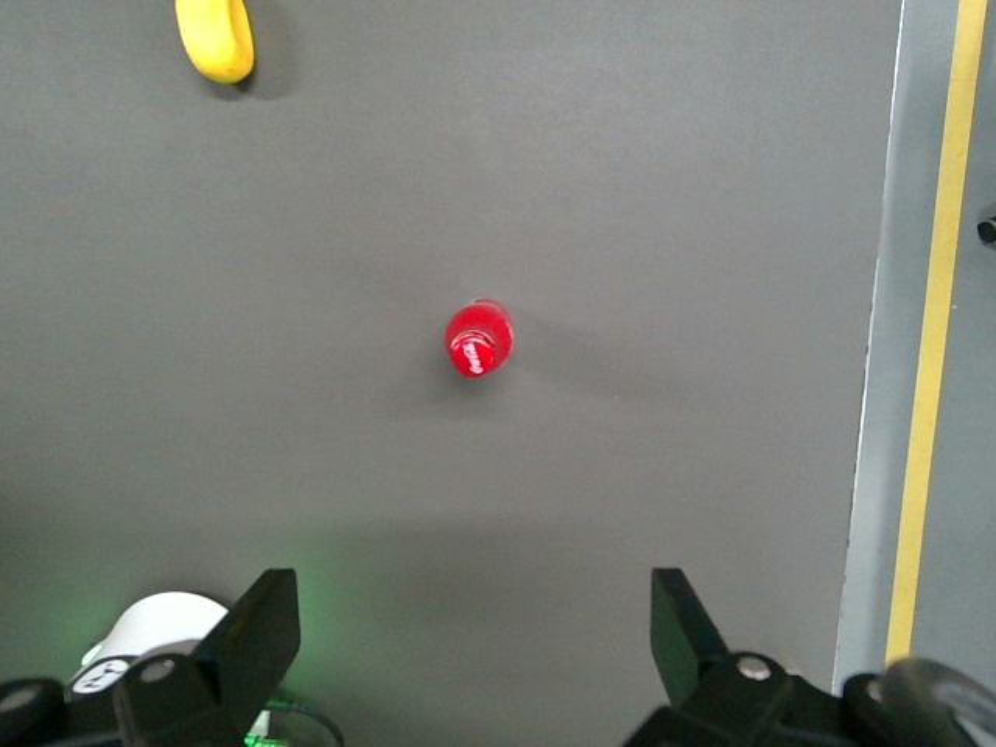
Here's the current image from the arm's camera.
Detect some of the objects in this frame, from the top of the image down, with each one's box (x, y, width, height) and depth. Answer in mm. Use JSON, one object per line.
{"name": "yellow plastic object", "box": [176, 0, 78, 84], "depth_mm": 465}
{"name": "red bottle", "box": [445, 299, 69, 79], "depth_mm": 414}

